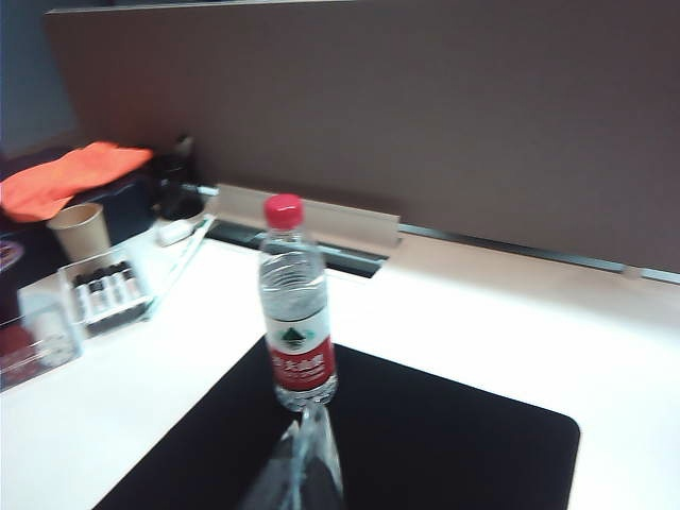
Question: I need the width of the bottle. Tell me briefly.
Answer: roughly 5.9 centimetres

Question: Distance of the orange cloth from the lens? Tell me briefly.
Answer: 81.2 centimetres or so.

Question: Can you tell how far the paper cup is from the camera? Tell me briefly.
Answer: 70.9 centimetres, roughly.

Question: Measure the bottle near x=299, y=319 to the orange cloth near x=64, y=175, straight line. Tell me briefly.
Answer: About 60.7 centimetres, straight-line.

